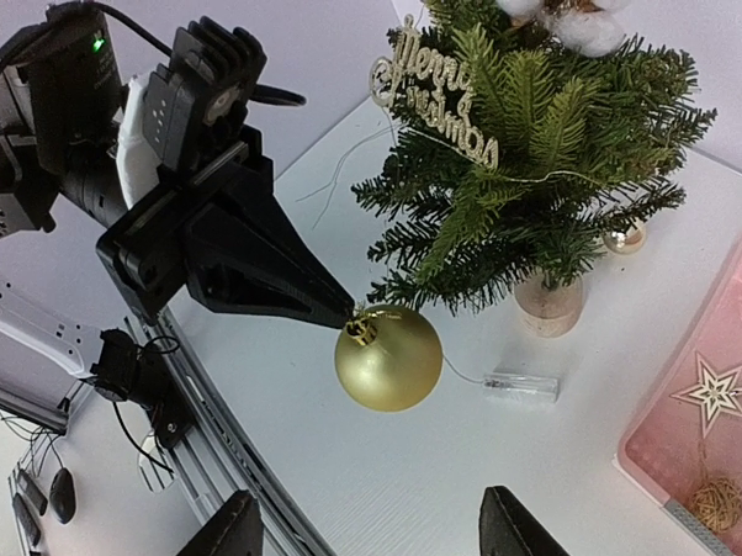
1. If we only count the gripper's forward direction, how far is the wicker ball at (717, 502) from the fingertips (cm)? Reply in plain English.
The wicker ball at (717, 502) is 8.2 centimetres ahead.
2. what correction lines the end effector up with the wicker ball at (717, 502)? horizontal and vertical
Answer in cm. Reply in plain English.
29.7 centimetres right and 18.1 centimetres down to line up with the wicker ball at (717, 502).
